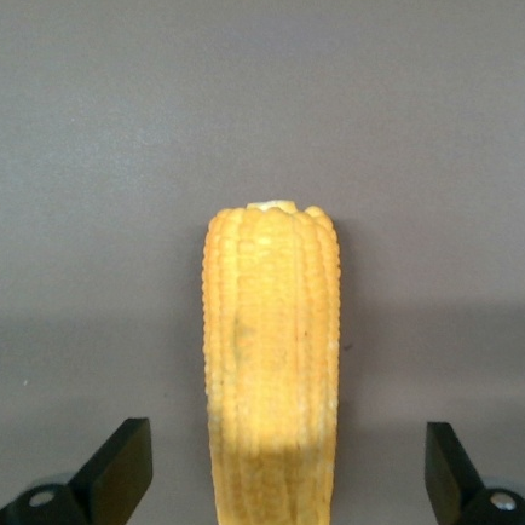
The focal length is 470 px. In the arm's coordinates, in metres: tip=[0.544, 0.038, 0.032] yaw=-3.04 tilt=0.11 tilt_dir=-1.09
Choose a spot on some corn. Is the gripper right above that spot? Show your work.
Corn: at (270, 265)
Where the gripper would land: (292, 432)
Error right in the image ≈ -0.006 m
Error up in the image ≈ 0.059 m
Image right, in the arm's axes = (cos(yaw), sin(yaw)) = (cos(-3.04), sin(-3.04)) = (-0.995, -0.101)
Image up, in the arm's axes = (-sin(yaw), cos(yaw)) = (0.101, -0.995)
Move = error right × image right + error up × image up = -0.006 × (-0.995, -0.101) + 0.059 × (0.101, -0.995) = (0.012, -0.058) m
Target = tip + move = (0.544, 0.038) + (0.012, -0.058) = (0.556, -0.020) m
Distance to move = √(0.012² + (-0.058)²) = 0.059 m
Lined up (within 0.02 m)? 0.059 ≥ 0.02, so no
